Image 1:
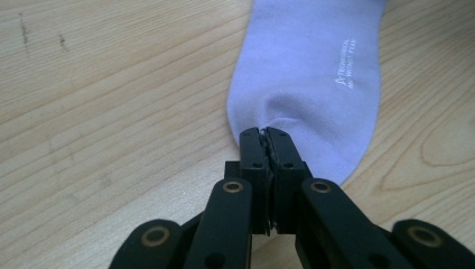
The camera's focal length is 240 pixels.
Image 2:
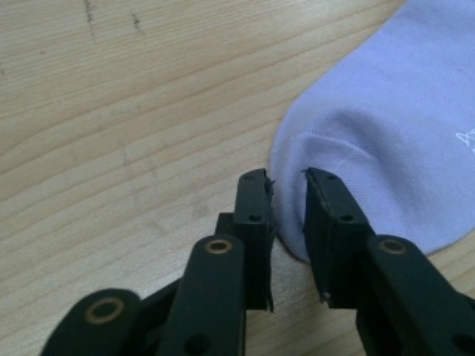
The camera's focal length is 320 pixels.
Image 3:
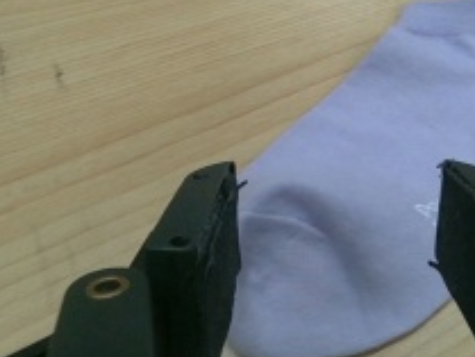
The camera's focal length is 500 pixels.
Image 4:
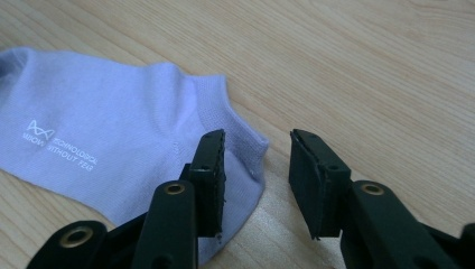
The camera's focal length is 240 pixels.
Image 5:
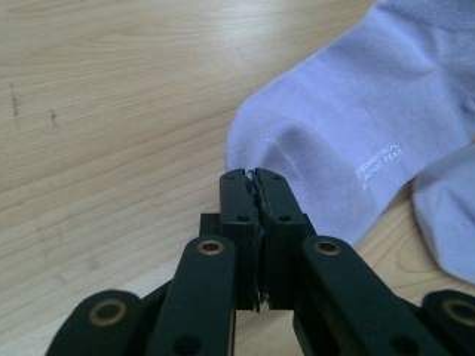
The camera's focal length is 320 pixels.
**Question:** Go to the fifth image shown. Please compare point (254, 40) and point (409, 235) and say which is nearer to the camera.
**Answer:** point (409, 235)

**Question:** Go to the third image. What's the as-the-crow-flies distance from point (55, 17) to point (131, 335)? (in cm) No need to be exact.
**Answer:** 20 centimeters

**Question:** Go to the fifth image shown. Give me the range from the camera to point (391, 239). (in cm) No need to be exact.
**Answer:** 19 centimeters

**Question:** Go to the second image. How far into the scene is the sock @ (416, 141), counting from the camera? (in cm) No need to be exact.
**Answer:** 11 centimeters

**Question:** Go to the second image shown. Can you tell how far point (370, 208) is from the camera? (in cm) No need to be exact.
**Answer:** 10 centimeters

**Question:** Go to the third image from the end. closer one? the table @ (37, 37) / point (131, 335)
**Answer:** point (131, 335)

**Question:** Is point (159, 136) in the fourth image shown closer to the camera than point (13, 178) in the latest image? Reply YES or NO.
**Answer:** YES

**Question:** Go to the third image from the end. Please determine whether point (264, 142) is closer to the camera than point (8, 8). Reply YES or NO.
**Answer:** YES

